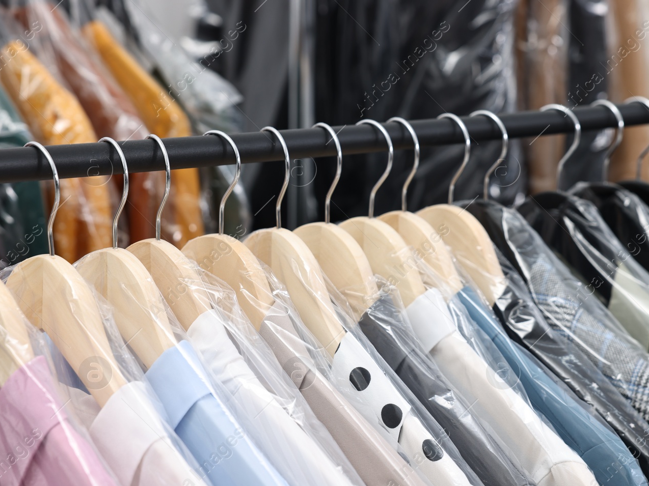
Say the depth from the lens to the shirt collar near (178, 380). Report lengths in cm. roughly 64.5 cm
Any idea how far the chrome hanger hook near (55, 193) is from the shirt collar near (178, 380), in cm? roughly 16.6 cm
